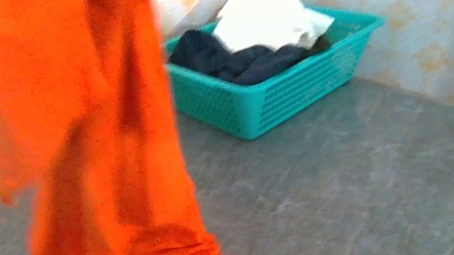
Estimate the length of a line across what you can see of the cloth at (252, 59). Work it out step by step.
True span ≈ 20.9 cm
Endpoints: (171, 55), (299, 62)
Span in the image = sqrt((299 - 171)^2 + (62 - 55)^2) = 128 px
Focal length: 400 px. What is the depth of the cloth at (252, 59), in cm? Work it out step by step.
Distance = focal length * true span / span in the image = 400 * 20.9 / 128 = 65.3 cm
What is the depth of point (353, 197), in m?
0.489
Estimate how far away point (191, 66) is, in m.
0.643
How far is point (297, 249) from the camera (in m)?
0.436
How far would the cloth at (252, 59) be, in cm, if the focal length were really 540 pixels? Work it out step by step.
Distance = focal length * true span / span in the image = 540 * 20.9 / 128 = 88.2 cm
